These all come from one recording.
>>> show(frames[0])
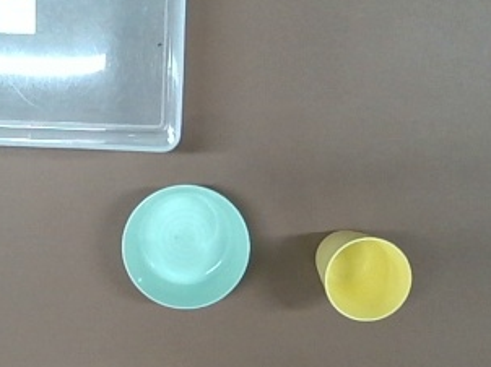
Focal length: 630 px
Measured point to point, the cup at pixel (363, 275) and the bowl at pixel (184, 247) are 17 cm apart.
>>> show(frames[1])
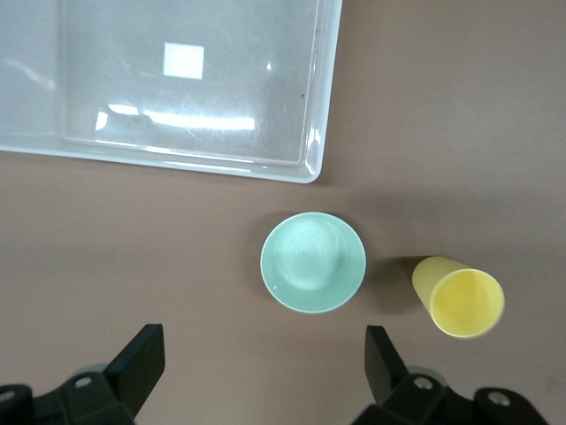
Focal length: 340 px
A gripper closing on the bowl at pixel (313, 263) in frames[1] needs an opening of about 12 cm.
